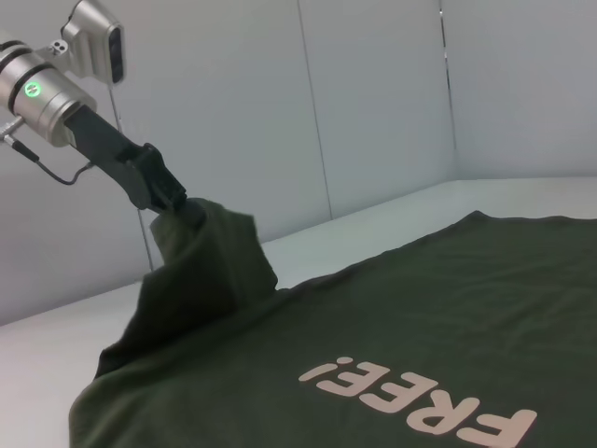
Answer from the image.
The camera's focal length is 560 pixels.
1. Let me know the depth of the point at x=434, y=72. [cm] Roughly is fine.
128 centimetres.
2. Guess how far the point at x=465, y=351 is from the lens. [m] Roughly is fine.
0.45 metres.
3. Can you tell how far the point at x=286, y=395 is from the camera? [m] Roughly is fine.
0.43 metres.
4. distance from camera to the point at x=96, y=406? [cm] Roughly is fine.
44 centimetres.
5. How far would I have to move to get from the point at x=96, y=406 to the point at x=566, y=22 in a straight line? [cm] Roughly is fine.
104 centimetres.
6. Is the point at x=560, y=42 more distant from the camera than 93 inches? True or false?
False.
